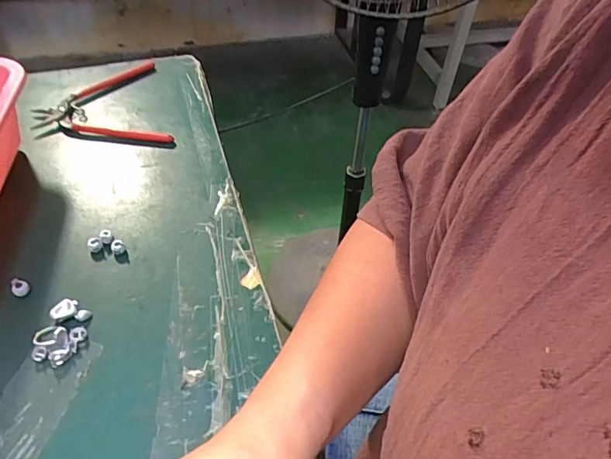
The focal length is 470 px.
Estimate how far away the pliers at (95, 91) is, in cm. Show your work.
Edge pixels: (31, 110), (174, 143)
True size across the line of sight: about 15.0 cm
Size in pixels = sqrt((174 - 31)^2 + (143 - 110)^2) = 147 px
Distance = focal length * true size / size in pixels = 470 * 15.0 / 147 = 48.0 cm
